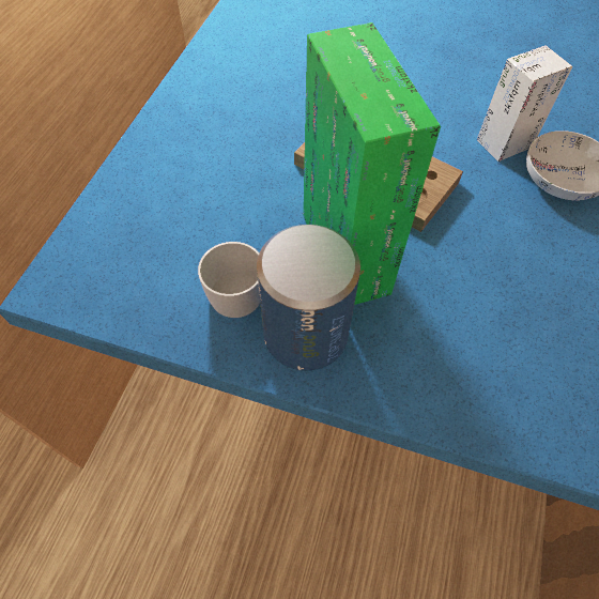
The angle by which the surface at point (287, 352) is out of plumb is 0°.
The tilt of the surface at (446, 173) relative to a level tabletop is 0°.
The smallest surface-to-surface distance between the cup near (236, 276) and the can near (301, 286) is 1.1 cm.
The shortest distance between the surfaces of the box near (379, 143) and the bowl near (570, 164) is 18.5 cm.
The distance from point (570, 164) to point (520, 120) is 8.8 cm.
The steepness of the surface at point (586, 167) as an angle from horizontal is 34°.
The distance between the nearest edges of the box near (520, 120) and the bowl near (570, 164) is 0.8 cm.
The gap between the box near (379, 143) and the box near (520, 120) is 17.7 cm.
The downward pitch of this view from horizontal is 59°.
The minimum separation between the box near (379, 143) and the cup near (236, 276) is 6.0 cm.
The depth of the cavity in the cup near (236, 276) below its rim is 4.1 cm.
